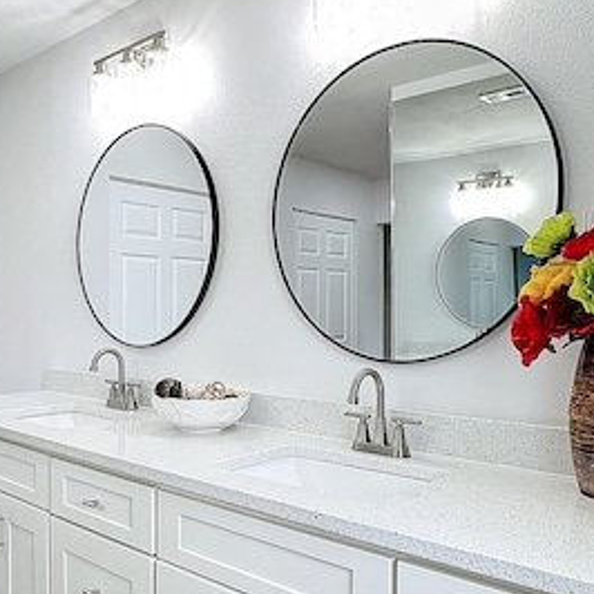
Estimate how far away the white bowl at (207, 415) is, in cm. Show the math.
Edges: (154, 410), (248, 406)
Actual size ≈ 27.6 cm
Size in pixels = √((248 − 154)² + (410 − 406)²) = 94 px
Focal length ≈ 680 px
Distance from the camera = focal length × actual size / size in pixels = 680 × 27.6 / 94 = 199.7 cm
